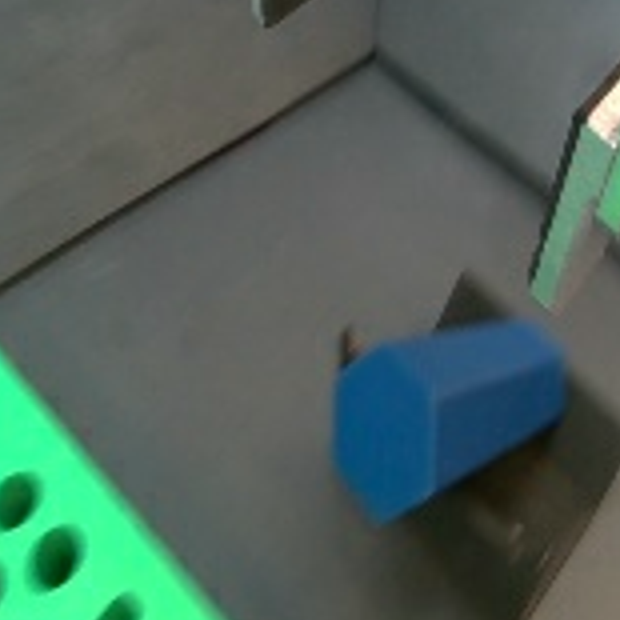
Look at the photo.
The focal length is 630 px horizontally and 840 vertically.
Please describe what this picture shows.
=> The picture shows a blue faceted block inside a grey, walled enclosure, with a bright green perforated object at the lower left and a green-and-dark piece at the right.
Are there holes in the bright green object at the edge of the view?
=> Yes, the bright green object has several round holes in it.
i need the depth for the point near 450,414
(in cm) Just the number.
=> 23.0
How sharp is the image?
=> The image is somewhat blurry and lacks fine detail.
